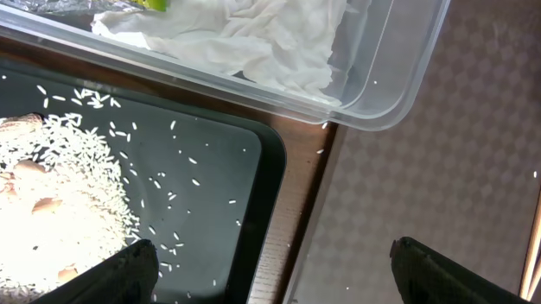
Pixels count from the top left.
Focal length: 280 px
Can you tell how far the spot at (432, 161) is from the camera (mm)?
~254 millimetres
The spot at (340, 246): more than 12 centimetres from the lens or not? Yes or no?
Yes
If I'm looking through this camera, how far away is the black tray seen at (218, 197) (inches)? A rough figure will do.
~9 inches
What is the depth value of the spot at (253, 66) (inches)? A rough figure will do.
~8 inches
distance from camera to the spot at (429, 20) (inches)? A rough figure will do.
~5 inches
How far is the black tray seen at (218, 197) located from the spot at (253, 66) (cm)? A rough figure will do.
~10 centimetres
